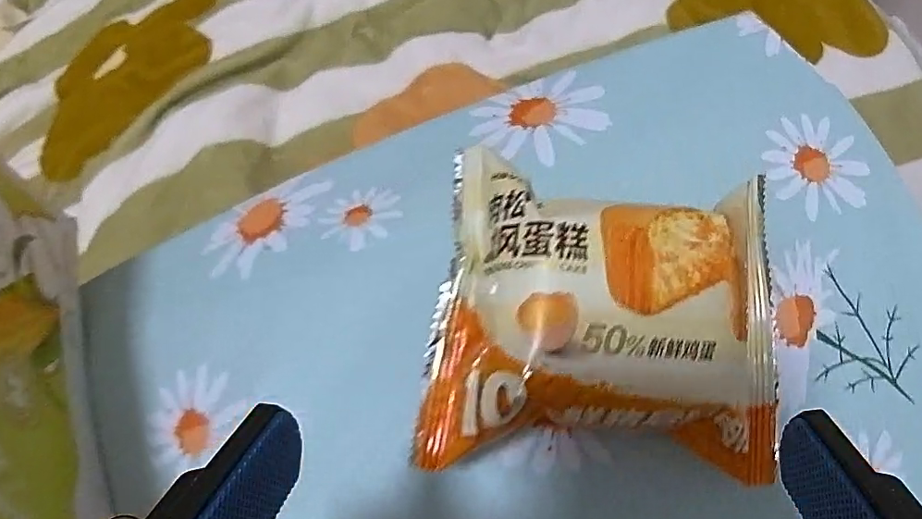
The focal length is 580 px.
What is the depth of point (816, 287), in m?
0.218
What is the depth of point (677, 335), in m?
0.158
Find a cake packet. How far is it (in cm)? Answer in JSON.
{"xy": [599, 323], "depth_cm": 15.6}
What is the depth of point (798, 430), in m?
0.101
